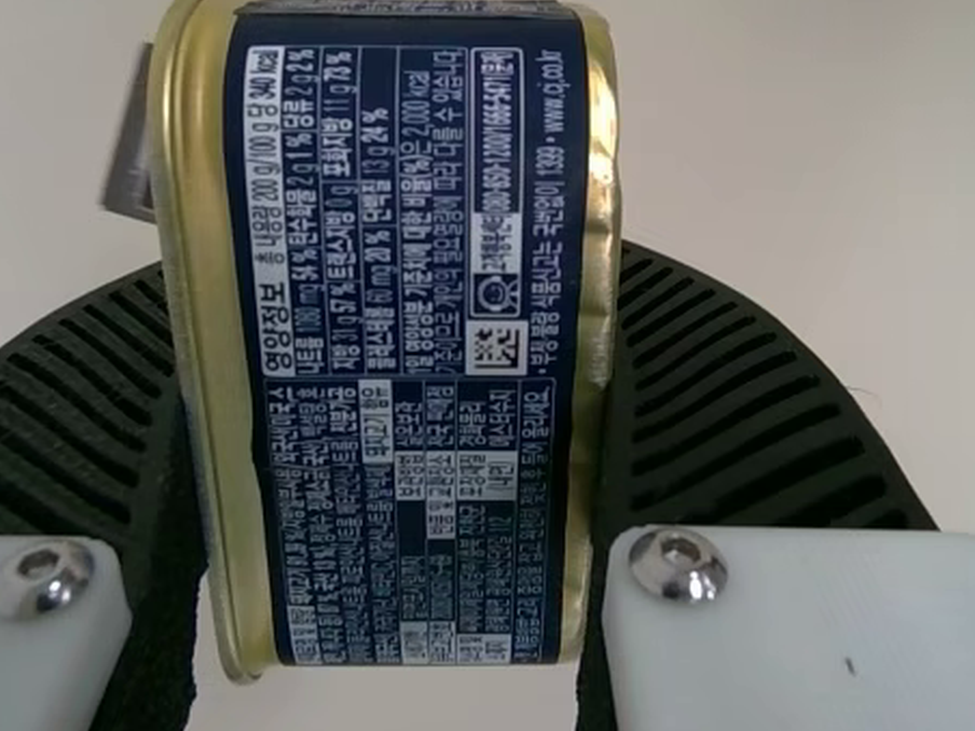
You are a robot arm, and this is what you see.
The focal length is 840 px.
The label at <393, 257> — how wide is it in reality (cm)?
3.6
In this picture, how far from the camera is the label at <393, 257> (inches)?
3.6
